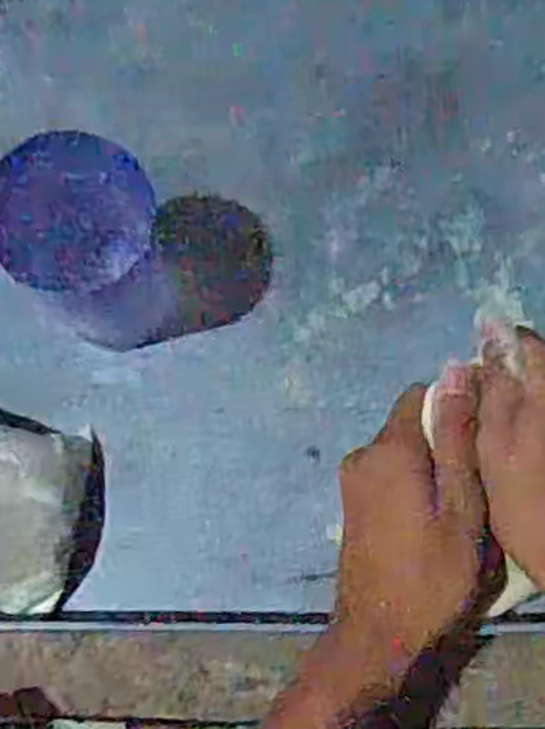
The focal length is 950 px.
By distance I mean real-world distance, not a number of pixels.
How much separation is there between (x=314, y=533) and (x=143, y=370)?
13.2cm

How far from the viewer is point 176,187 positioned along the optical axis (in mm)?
574

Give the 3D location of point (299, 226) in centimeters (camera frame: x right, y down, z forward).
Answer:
(1.7, -7.3, 56.4)

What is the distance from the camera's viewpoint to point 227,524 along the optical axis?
0.525 m

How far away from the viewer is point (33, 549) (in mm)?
489

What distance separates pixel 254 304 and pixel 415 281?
3.63 inches

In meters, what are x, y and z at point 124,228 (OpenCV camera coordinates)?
(-0.079, -0.070, 0.568)

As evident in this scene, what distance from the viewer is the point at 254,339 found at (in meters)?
0.557

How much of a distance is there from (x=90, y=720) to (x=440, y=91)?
40.6 cm

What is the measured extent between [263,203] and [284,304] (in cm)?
5.7

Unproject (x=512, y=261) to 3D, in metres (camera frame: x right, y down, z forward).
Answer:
(0.139, -0.058, 0.560)

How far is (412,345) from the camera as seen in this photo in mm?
551

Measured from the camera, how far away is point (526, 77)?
23.81 inches

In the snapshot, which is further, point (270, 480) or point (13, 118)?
point (13, 118)

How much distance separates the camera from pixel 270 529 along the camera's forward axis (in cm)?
52.4

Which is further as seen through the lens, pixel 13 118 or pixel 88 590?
pixel 13 118

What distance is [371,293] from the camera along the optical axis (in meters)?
0.555

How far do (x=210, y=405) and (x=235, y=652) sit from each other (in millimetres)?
139

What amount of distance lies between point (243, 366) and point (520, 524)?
17.9 centimetres

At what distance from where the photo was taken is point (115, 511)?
528 millimetres
